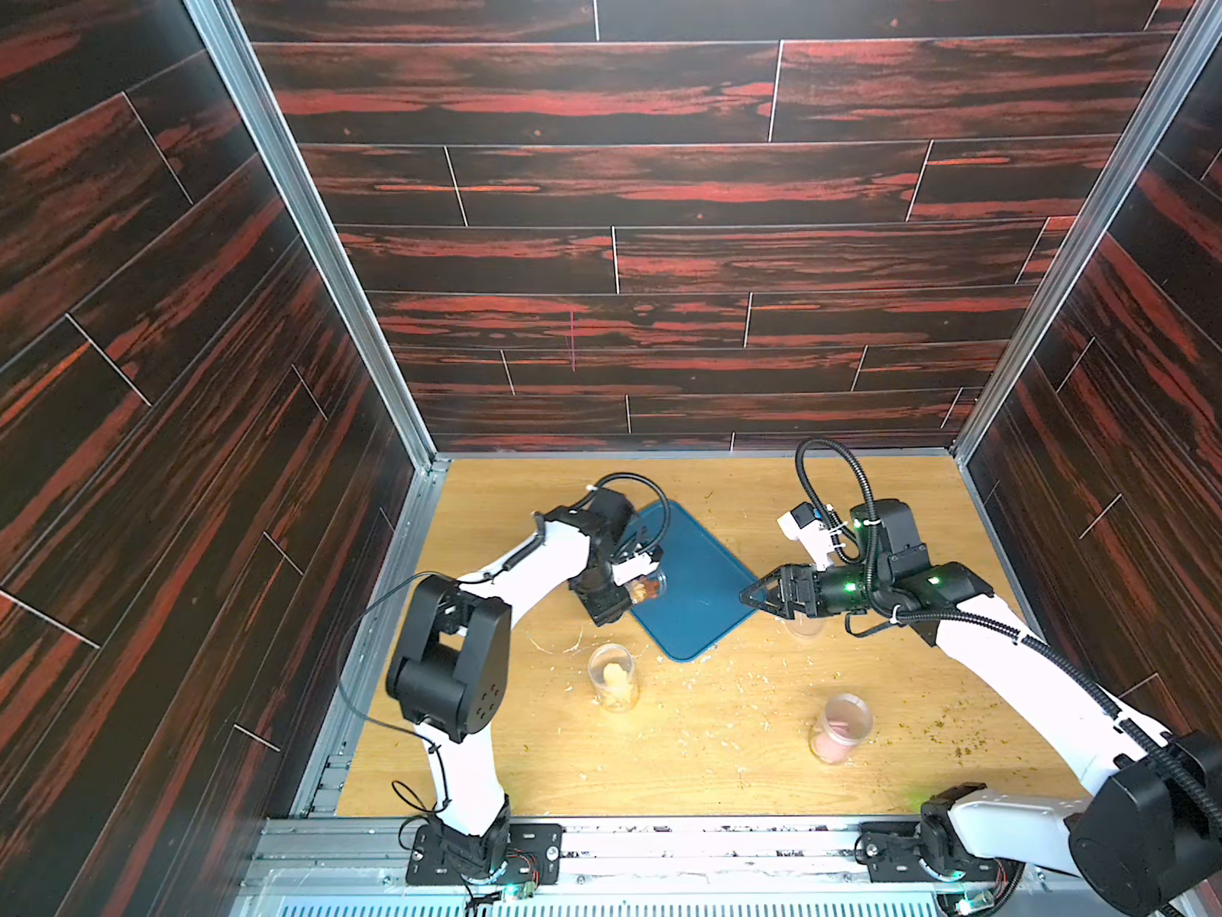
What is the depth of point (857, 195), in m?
0.829
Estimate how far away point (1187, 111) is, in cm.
73.4
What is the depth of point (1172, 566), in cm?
73.6
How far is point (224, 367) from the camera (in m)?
0.700
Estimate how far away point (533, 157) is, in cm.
79.0
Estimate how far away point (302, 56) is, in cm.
71.4
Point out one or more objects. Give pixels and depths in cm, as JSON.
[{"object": "aluminium front rail", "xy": [619, 866], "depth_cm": 75.1}, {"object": "clear jar with yellow cookies", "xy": [612, 669], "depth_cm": 86.2}]
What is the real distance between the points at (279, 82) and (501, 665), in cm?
82.7
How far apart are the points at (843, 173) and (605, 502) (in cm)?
58.3
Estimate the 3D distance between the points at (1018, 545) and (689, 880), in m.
0.834
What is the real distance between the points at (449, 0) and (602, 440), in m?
0.731
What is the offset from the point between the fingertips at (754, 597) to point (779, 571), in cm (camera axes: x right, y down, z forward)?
1.7, -4.5, -8.7
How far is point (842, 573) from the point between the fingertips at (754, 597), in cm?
13.4
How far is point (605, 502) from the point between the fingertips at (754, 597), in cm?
24.5
